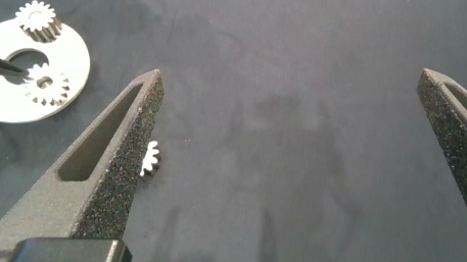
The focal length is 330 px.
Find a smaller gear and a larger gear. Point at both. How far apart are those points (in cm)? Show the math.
Smaller gear: at (38, 21), depth ≈ 38.6 cm
Larger gear: at (45, 83), depth ≈ 39.1 cm
Offset across the image ≈ 7.2 cm
Depth offset = 39.1 - 38.6 = 0.5 cm
Distance = sqrt(offset across the image^2 + depth offset^2) = sqrt(7.2^2 + 0.5^2) = 7.2 cm
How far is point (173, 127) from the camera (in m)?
0.40
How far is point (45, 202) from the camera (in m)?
0.07
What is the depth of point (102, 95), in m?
0.40
